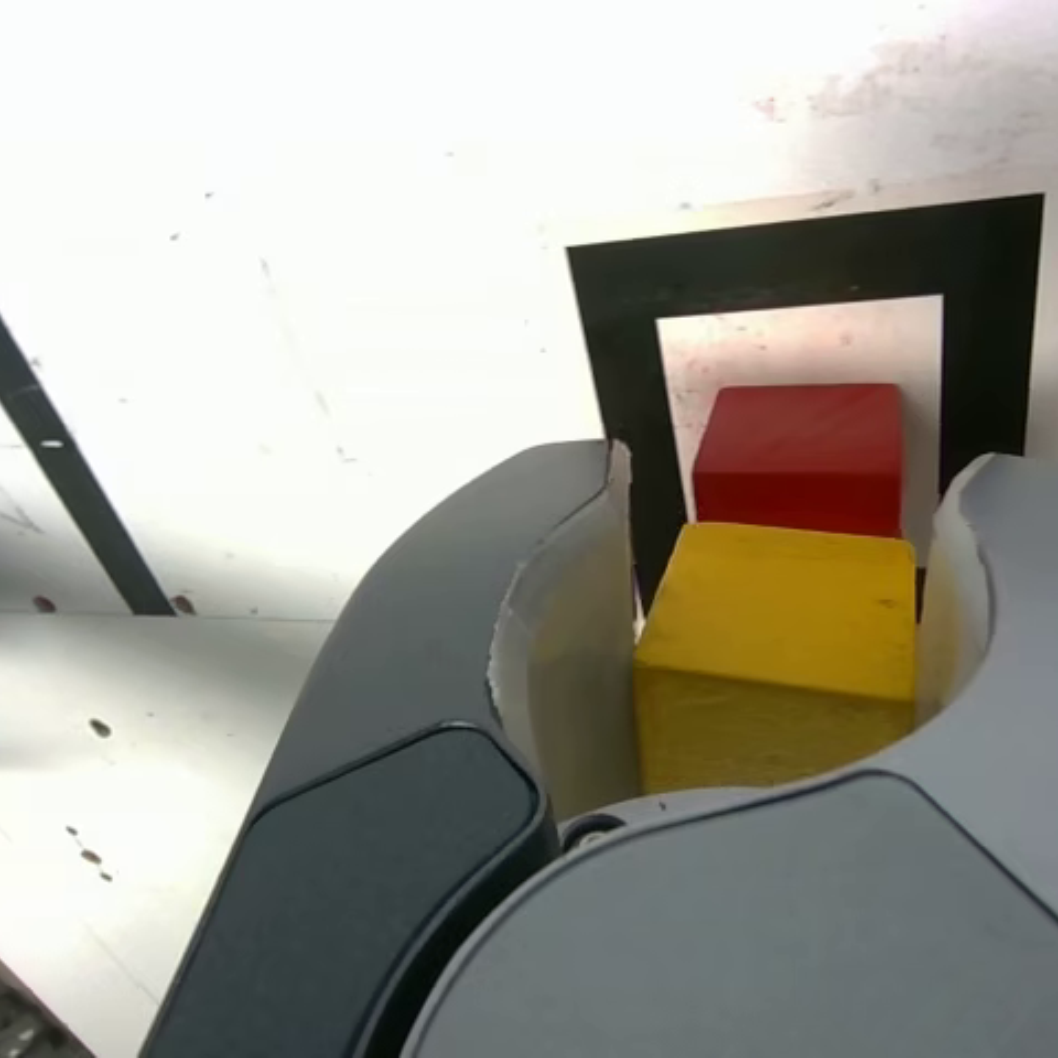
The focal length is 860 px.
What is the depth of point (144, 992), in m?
0.511
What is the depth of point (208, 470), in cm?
25.6
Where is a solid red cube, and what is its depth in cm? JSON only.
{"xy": [796, 457], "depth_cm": 17.0}
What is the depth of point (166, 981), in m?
0.492
